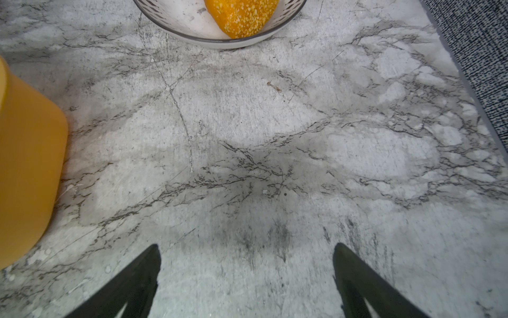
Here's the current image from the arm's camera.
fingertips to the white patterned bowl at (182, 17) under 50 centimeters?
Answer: Yes
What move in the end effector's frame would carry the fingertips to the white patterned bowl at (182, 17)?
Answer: Left by 8.3 centimeters, up by 13.2 centimeters and forward by 20.6 centimeters
